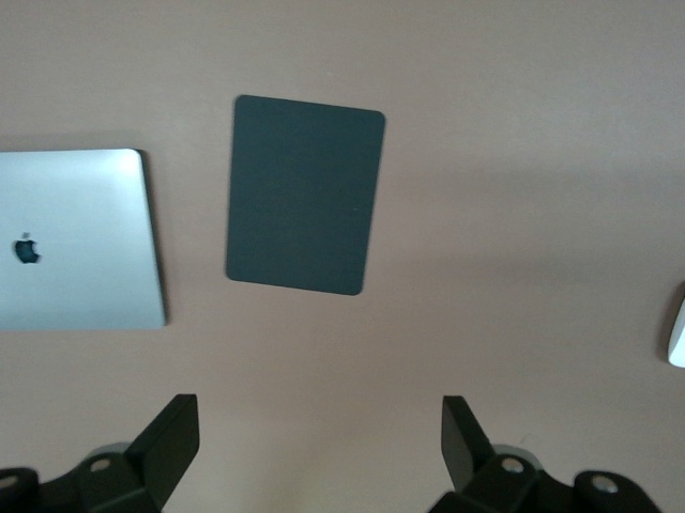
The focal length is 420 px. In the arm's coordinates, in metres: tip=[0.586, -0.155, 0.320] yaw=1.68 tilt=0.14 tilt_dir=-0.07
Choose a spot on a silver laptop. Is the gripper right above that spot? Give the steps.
Silver laptop: pixel (77, 243)
Where the gripper would land: (343, 252)
Offset right in the image ≈ -0.308 m
Offset up in the image ≈ 0.020 m
Image right, in the arm's axes = (cos(yaw), sin(yaw)) = (cos(1.68), sin(1.68)) = (-0.109, 0.994)
Image up, in the arm's axes = (-sin(yaw), cos(yaw)) = (-0.994, -0.109)
Move = offset right × image right + offset up × image up = -0.308 × (-0.109, 0.994) + 0.020 × (-0.994, -0.109) = (0.014, -0.308) m
Target = tip + move = (0.586, -0.155) + (0.014, -0.308) = (0.600, -0.463) m
Length of the move = √(0.014² + (-0.308)²) = 0.308 m
Lined up (within 0.02 m)? 0.308 ≥ 0.02, so no
